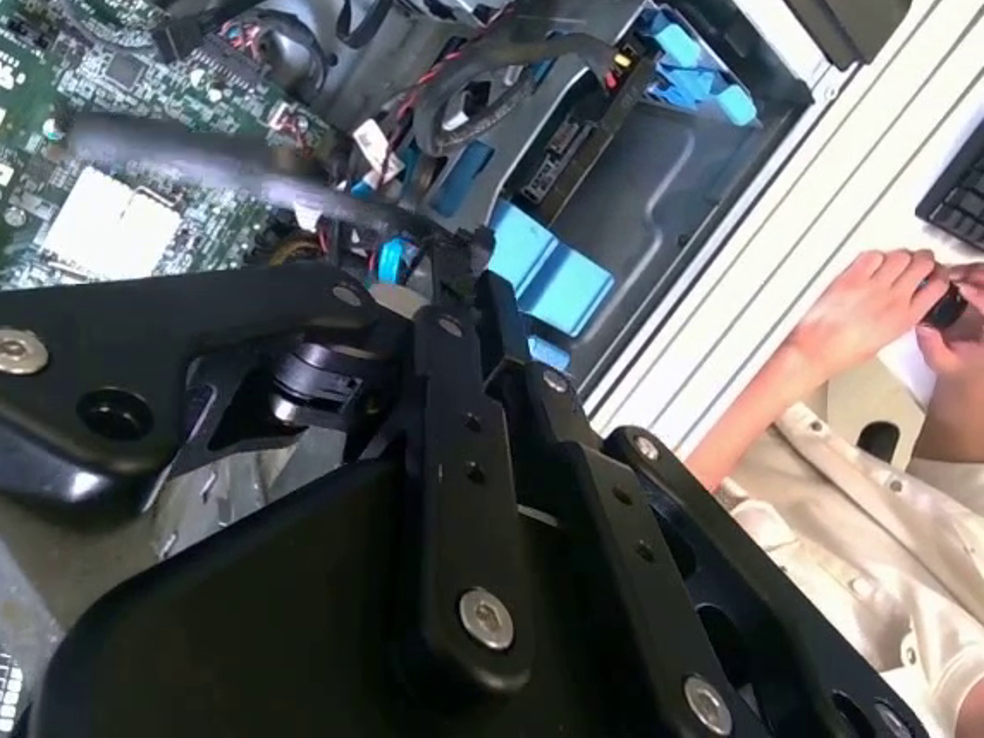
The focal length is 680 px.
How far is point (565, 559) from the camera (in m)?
0.086
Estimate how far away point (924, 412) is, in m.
0.838
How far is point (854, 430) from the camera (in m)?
0.897
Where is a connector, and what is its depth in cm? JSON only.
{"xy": [179, 36], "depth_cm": 26.1}
